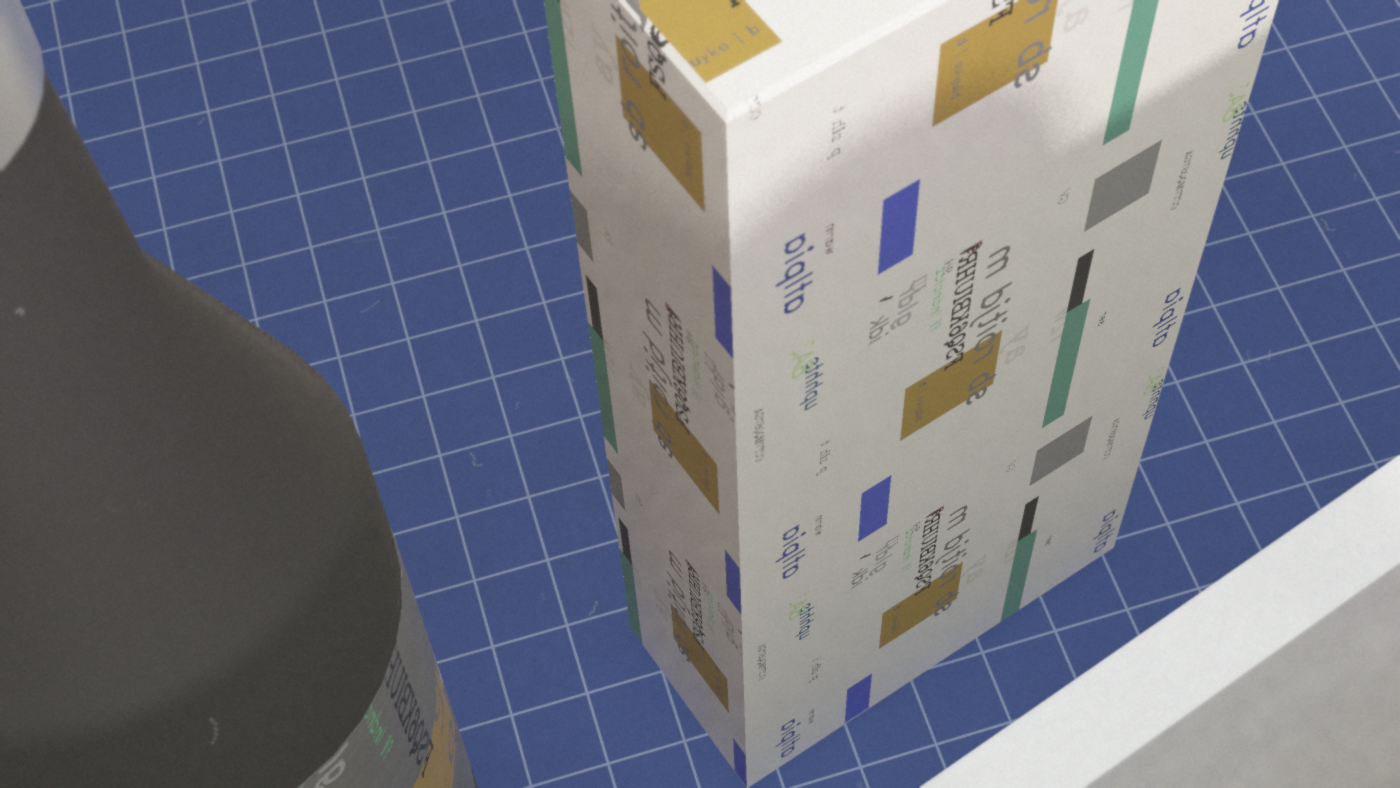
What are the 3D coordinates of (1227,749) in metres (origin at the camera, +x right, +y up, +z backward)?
(0.054, -0.036, -0.213)

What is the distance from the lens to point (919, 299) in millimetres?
263

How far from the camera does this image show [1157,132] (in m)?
0.268

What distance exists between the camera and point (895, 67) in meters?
0.219

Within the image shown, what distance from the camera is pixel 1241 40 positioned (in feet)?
0.862

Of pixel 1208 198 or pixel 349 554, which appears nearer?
pixel 349 554

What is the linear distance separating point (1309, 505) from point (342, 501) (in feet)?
0.723

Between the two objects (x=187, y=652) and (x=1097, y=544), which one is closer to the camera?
(x=187, y=652)

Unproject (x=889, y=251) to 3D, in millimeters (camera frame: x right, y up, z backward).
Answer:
(23, 17, -249)

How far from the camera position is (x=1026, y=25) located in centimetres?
22.9

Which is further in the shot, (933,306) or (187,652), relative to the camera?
(933,306)

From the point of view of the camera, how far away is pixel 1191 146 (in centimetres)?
27.7

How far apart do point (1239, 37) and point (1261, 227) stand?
17.0 centimetres

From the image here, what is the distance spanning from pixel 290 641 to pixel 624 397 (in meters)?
0.084

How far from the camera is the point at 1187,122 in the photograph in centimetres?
27.1

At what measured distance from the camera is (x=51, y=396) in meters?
0.192

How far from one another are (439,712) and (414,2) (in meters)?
0.221

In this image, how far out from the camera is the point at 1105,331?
30.7 cm

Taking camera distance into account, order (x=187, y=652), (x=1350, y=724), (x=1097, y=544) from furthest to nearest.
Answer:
1. (x=1097, y=544)
2. (x=1350, y=724)
3. (x=187, y=652)

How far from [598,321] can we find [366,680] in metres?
0.066

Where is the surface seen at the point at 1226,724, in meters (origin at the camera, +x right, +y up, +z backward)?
(0.051, -0.032, -0.204)

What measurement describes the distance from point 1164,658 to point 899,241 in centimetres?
7.3

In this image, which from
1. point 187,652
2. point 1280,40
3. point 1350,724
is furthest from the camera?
point 1280,40
